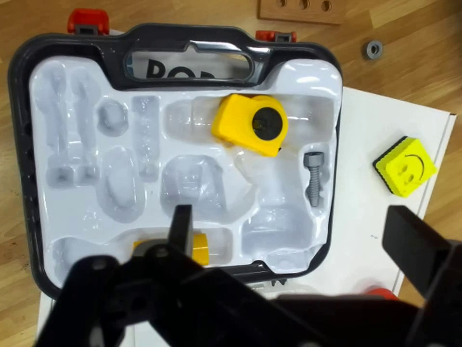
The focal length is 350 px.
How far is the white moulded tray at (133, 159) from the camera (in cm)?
31.0
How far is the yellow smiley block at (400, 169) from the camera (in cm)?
37.1
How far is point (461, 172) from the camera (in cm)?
57.9
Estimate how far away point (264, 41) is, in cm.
30.8
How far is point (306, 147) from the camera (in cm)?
33.6
